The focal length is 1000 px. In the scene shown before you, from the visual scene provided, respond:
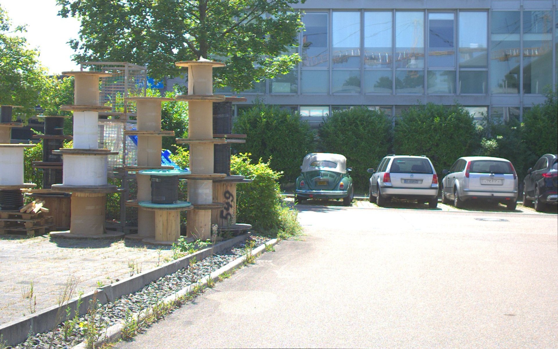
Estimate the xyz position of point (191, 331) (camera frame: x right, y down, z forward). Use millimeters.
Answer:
(-765, 1416, 8848)

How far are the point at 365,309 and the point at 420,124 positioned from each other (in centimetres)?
2434

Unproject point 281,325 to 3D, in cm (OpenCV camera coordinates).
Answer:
(4, 143, 927)

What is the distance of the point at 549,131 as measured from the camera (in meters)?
33.4

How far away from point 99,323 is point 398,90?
31329 millimetres

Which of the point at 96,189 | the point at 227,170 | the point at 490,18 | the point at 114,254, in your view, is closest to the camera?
the point at 114,254

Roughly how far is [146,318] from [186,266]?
3.64 meters

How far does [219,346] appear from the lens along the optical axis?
8123 millimetres

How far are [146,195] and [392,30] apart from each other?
23.8 metres

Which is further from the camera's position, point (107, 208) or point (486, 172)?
point (486, 172)

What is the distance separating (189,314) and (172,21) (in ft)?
59.6

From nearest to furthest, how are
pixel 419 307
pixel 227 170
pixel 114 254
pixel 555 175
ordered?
pixel 419 307, pixel 114 254, pixel 227 170, pixel 555 175

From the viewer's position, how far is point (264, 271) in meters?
13.3

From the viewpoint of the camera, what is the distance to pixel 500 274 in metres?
13.0

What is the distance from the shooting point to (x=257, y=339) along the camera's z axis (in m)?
8.59

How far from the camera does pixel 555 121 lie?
3350 centimetres

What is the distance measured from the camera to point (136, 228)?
1657 cm

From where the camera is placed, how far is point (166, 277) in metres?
11.3

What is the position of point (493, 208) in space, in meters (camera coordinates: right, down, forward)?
(6.19, 1.07, 28.47)

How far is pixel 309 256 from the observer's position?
15.0m

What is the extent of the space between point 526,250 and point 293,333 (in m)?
8.47

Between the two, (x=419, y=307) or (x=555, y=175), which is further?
(x=555, y=175)

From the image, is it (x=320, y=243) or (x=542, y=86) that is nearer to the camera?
(x=320, y=243)
